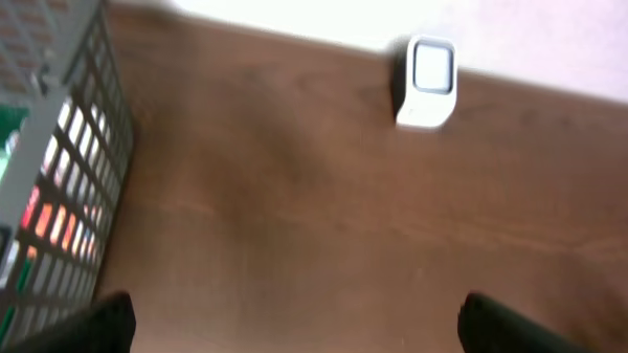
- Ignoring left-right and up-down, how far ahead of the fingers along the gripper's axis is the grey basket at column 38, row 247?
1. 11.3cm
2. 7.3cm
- 1
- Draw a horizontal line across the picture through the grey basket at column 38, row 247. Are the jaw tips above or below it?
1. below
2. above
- 1
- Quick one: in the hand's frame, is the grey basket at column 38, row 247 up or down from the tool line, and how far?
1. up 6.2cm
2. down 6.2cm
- 2
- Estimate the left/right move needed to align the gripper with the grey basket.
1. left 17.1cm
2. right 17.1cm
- 1
